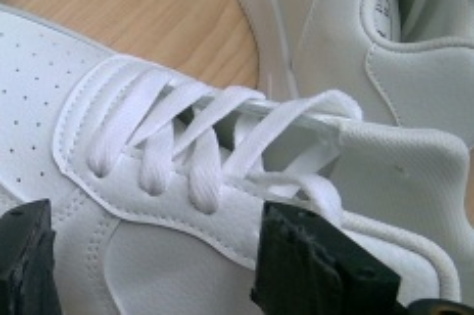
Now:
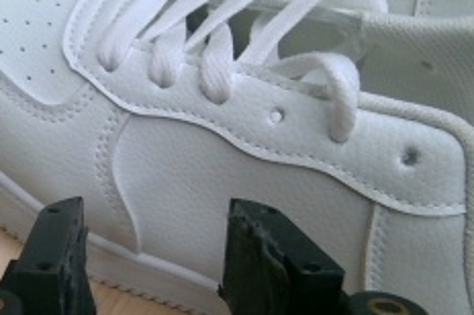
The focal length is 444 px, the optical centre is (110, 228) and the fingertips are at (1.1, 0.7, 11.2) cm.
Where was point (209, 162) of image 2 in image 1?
[198, 266]
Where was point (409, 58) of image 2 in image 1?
[383, 162]
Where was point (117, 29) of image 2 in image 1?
[107, 134]
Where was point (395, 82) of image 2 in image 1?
[368, 179]
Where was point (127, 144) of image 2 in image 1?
[118, 248]
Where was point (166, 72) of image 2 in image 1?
[156, 181]
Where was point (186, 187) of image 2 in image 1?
[176, 287]
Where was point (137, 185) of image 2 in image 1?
[128, 284]
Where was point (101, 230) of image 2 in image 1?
out of view
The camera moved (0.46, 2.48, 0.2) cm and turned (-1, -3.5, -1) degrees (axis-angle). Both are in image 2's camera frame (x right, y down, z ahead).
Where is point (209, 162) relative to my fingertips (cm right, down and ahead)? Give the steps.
In image 1: (198, 266)
Lens distortion: small
With the camera's turn undone = (198, 266) rotated by (1, 3.5, 1) degrees = (226, 260)
Disparity in y = 260 - 162 = 98 px
Pixels from centre = 260 - 228 = 32 px
Depth = (focal length × move down - pixels from centre × move ahead) / disparity = (444 × 2.48 - 32 × 0.2) / 98 = (1101.12 - 6.4) / 98 = 1094.72 / 98 = 11.2 cm
Right of the camera = (x - centre x) × depth / focal length = (209 - 110) × 11.2 / 444 = 2.5 cm
Down from the camera = (y - centre y) × depth / focal length = (162 - 228) × 11.2 / 444 = -1.7 cm
Offset = (right, down, depth) - fingertips = (2.5, -1.7, 11.2) - (1.1, 0.7, 11.2) = (1.4, -2.4, 0.0) cm
Is that point where the fingertips would close? no
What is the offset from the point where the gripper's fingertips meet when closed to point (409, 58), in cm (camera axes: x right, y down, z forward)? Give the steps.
In image 1: (383, 162)
Lens distortion: small
With the camera's turn undone = (383, 162) rotated by (1, 3.5, 1) degrees = (424, 156)
Disparity in y = 156 - 58 = 98 px
Pixels from centre = 156 - 228 = -72 px
Depth = (focal length × move down - pixels from centre × move ahead) / disparity = (444 × 2.48 - (-72) × 0.2) / 98 = (1101.12 - (-14.4)) / 98 = 1115.52 / 98 = 11.4 cm
Right of the camera = (x - centre x) × depth / focal length = (409 - 110) × 11.4 / 444 = 7.7 cm
Down from the camera = (y - centre y) × depth / focal length = (58 - 228) × 11.4 / 444 = -4.4 cm
Offset = (right, down, depth) - fingertips = (7.7, -4.4, 11.4) - (1.1, 0.7, 11.2) = (6.6, -5.1, 0.2) cm
Is that point where the fingertips would close? no
